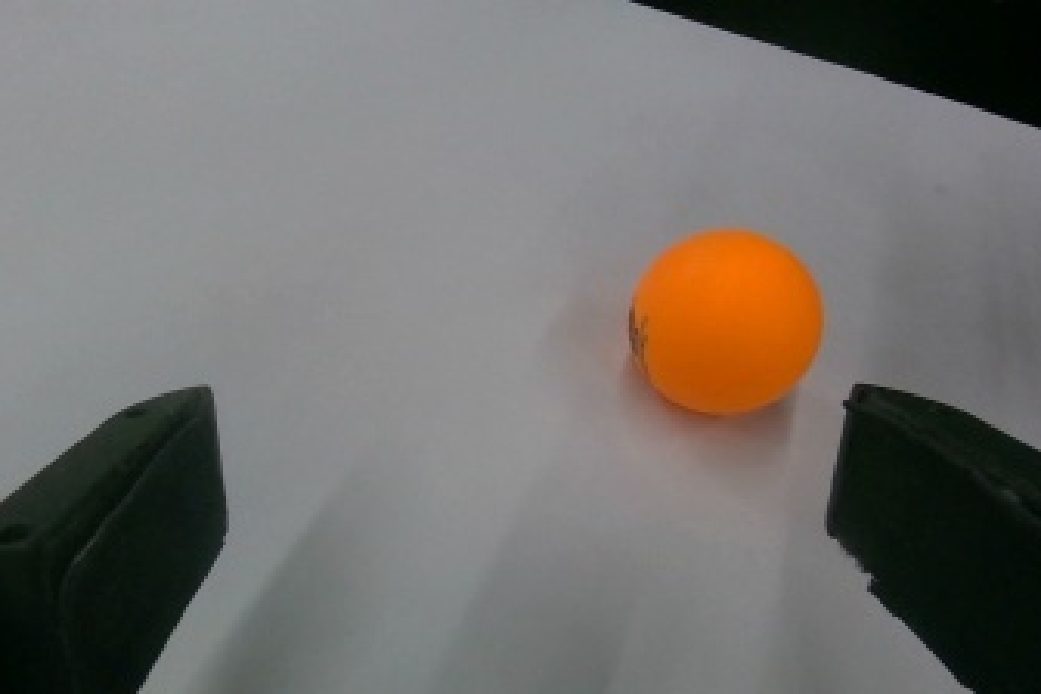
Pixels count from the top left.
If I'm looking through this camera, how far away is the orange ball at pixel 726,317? ~13.2 cm
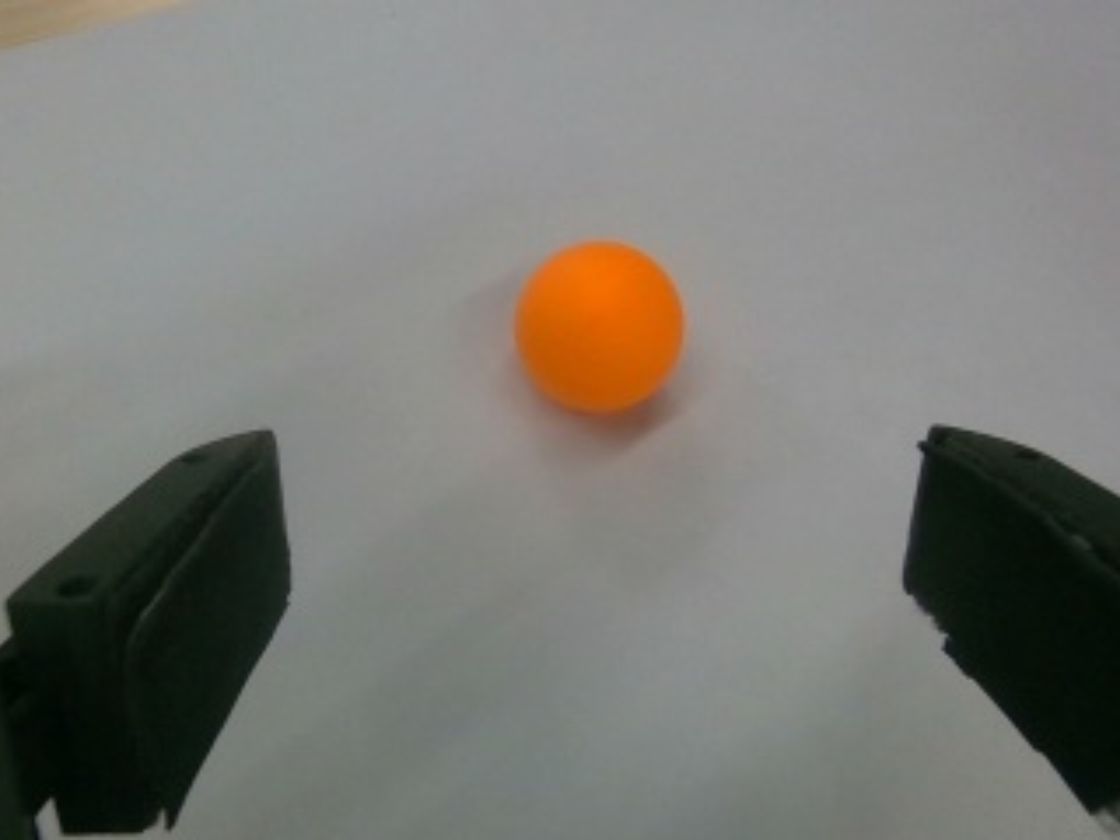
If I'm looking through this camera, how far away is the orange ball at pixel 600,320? ~16.6 cm
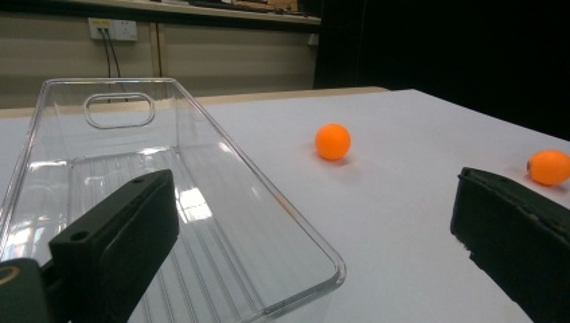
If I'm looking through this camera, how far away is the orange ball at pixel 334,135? ~31.4 cm
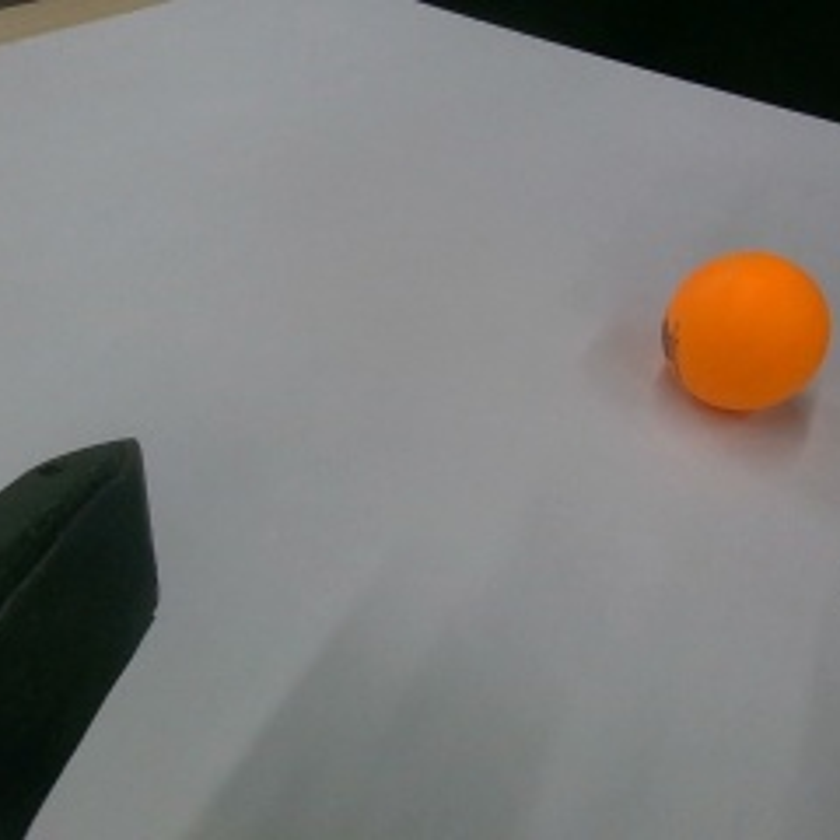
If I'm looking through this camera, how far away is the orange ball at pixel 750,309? ~17.8 cm
